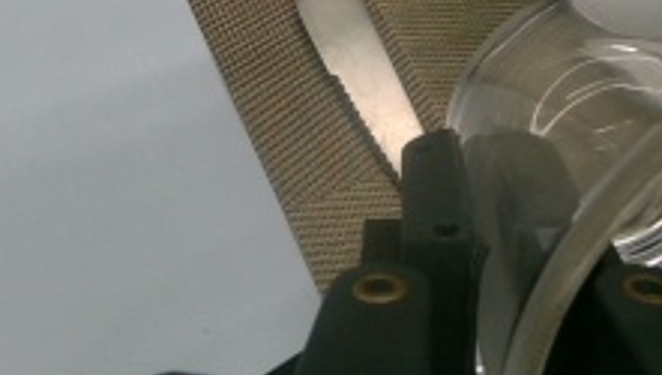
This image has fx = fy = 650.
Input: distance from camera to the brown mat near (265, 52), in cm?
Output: approximately 19.4cm
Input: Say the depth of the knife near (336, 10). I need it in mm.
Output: approximately 200mm
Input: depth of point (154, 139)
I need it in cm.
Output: approximately 18.0cm
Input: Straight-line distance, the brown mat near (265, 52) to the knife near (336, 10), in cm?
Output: approximately 2.7cm
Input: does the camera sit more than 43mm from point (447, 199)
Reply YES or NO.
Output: YES
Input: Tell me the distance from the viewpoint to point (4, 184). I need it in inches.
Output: approximately 6.7in
